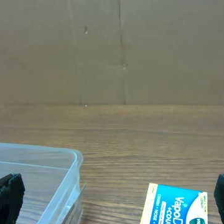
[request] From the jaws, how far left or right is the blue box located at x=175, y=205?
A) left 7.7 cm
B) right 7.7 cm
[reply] B) right 7.7 cm
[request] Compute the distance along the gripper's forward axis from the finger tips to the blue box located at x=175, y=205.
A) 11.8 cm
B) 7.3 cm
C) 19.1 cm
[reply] A) 11.8 cm
